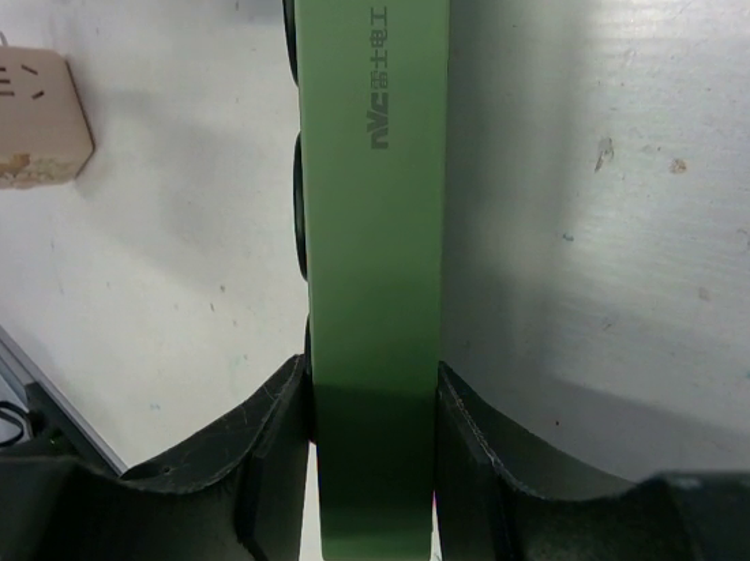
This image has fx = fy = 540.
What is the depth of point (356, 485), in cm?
13.1
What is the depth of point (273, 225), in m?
0.201
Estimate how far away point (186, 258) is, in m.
0.255
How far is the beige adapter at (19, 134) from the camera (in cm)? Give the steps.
True span ≈ 7.1 cm
Endpoints: (14, 47), (23, 188)
Apparent span = sqrt((23 - 14)^2 + (188 - 47)^2) = 141 px
Depth = focal length * true span / apparent span = 540 * 7.1 / 141 = 27.2 cm
